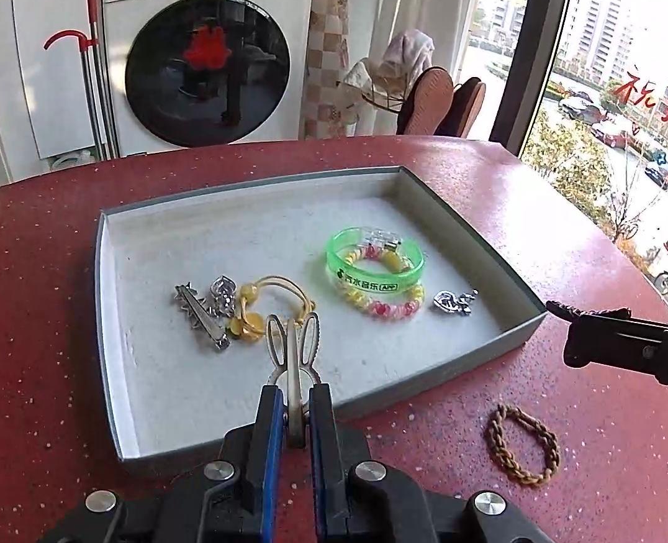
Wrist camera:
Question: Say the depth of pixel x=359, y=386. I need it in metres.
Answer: 0.225 metres.

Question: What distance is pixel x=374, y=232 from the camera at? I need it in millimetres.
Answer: 316 millimetres.

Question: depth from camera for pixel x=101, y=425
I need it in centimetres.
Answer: 17.9 centimetres.

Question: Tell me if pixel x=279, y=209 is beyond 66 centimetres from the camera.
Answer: Nope.

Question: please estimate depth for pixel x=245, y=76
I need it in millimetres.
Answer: 1029 millimetres.

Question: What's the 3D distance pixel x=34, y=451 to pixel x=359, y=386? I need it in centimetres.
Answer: 20.6 centimetres.

